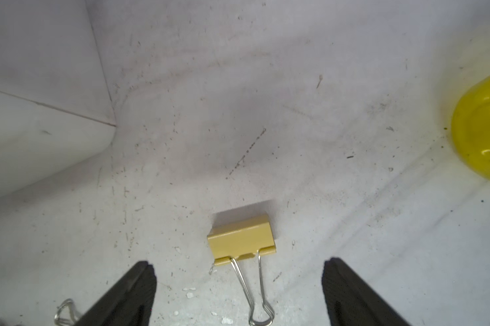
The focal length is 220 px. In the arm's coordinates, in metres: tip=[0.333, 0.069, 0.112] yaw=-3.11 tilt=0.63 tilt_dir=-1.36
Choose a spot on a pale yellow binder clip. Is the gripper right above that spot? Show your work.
Pale yellow binder clip: pixel (242, 238)
Where the gripper would land: (250, 230)
Offset right in the image ≈ -0.006 m
Offset up in the image ≈ -0.007 m
Image right, in the arm's axes = (cos(yaw), sin(yaw)) = (cos(-3.11), sin(-3.11)) = (-1.000, -0.032)
Image up, in the arm's axes = (-sin(yaw), cos(yaw)) = (0.032, -1.000)
Move = offset right * image right + offset up * image up = -0.006 * (-1.000, -0.032) + (-0.007) * (0.032, -1.000) = (0.006, 0.007) m
Target = tip + move = (0.333, 0.069) + (0.006, 0.007) = (0.339, 0.076) m
Length of the move = sqrt(0.006^2 + 0.007^2) = 0.009 m
Lined up (within 0.02 m)? 0.009 < 0.02, so yes
